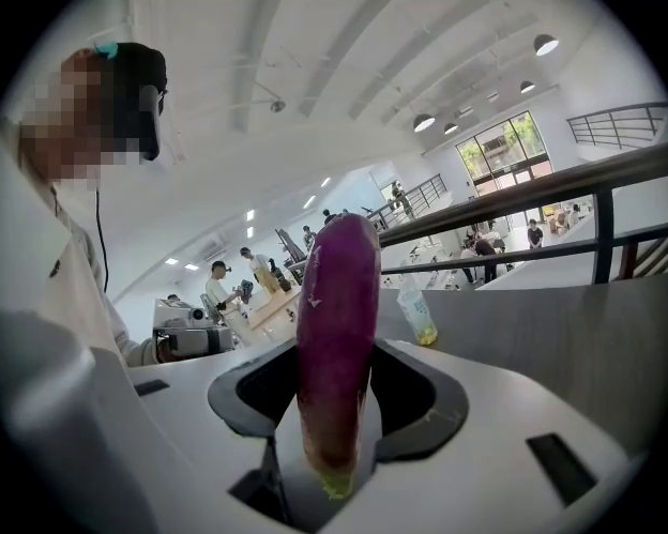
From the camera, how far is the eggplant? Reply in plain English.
Roughly 7.6 cm.
